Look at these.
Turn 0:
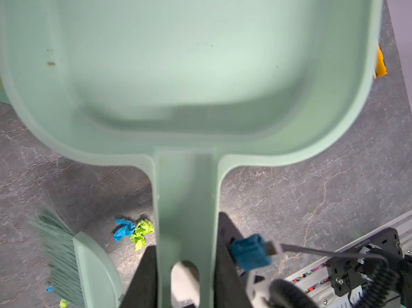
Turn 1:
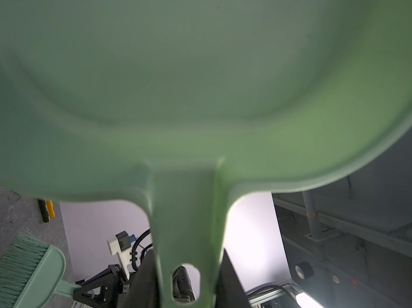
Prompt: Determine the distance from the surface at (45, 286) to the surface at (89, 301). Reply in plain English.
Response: Close to 9.1 centimeters.

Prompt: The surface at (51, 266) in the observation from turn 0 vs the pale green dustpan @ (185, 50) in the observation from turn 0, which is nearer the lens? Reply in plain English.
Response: The pale green dustpan @ (185, 50) in the observation from turn 0 is nearer.

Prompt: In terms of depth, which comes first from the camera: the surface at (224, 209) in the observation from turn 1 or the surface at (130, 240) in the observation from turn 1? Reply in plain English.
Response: That would be the surface at (224, 209) in the observation from turn 1.

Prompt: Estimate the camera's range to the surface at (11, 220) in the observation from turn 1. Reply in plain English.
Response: Roughly 44.5 centimeters.

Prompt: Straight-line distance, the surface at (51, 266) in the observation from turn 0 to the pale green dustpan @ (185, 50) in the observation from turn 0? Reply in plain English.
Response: Estimated: 29.8 centimeters.

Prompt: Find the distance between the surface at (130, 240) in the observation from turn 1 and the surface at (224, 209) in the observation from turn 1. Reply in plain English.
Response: approx 48.0 centimeters

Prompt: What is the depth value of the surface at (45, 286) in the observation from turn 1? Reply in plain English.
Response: 35.8 centimeters, roughly.

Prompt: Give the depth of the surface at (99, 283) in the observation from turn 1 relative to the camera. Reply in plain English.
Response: The depth is 40.8 centimeters.

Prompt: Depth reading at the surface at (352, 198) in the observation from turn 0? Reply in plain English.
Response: That's 47.9 centimeters.

